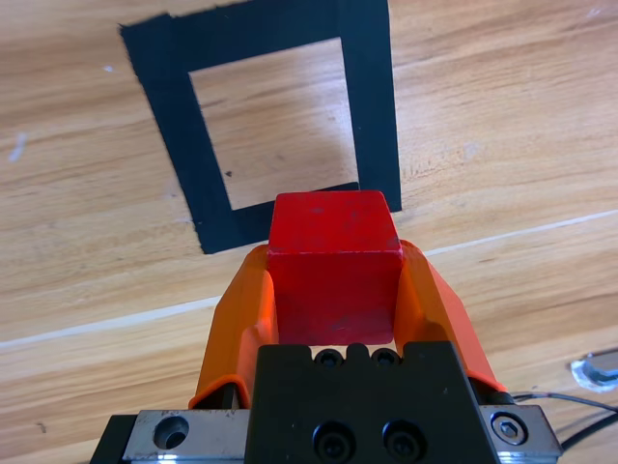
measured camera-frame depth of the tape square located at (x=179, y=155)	0.166 metres.
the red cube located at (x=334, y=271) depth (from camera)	0.111 metres.
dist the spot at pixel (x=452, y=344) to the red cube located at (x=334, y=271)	0.041 metres.
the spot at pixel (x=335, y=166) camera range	0.176 metres.
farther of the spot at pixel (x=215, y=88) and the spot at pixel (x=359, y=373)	The spot at pixel (x=215, y=88).
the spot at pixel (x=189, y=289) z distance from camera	0.200 metres.
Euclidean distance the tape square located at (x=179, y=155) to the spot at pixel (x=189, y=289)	0.072 metres.
